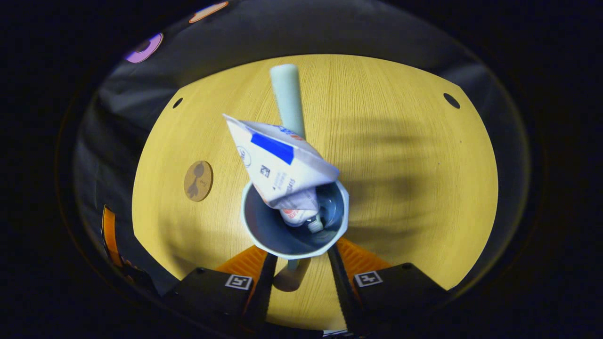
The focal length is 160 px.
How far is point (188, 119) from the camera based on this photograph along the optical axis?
0.305 metres

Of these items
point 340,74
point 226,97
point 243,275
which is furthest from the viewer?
point 226,97

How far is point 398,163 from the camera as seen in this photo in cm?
18.6

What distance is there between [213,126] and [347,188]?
29.6 cm

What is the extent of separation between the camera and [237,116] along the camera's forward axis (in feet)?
0.864

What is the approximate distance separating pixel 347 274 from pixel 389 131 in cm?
22.5

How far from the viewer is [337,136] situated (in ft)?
0.700

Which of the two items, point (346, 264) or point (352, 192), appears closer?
point (346, 264)

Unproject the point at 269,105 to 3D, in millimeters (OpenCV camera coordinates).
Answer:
(-61, -146, 255)

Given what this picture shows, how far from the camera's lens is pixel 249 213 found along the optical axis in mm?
105

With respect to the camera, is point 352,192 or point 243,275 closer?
point 243,275

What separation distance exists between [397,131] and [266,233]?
24.1cm

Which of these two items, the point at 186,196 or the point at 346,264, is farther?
the point at 186,196

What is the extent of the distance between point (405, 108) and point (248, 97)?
0.320m

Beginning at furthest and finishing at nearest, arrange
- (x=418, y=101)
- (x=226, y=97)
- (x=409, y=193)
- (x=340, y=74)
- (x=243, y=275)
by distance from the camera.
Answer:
(x=226, y=97), (x=340, y=74), (x=418, y=101), (x=409, y=193), (x=243, y=275)

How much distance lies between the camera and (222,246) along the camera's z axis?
0.199 metres

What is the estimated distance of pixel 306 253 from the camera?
0.094m

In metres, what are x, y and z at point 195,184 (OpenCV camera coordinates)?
(-0.203, 0.024, 0.235)

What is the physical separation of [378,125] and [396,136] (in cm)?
3.6

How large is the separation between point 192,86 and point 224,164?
0.485 metres

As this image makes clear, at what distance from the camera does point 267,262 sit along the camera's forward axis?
0.293 ft

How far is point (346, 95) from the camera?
0.231 m

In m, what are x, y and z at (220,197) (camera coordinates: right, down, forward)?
(-0.134, 0.046, 0.222)
